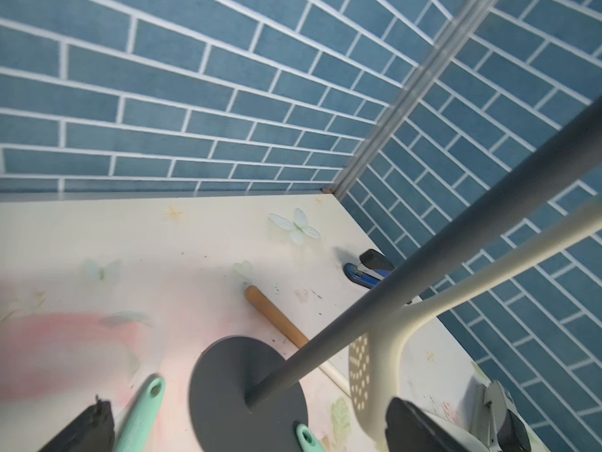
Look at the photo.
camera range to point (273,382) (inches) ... 10.7
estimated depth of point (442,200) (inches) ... 26.7
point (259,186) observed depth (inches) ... 24.4
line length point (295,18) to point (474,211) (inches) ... 14.3
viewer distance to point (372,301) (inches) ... 7.2
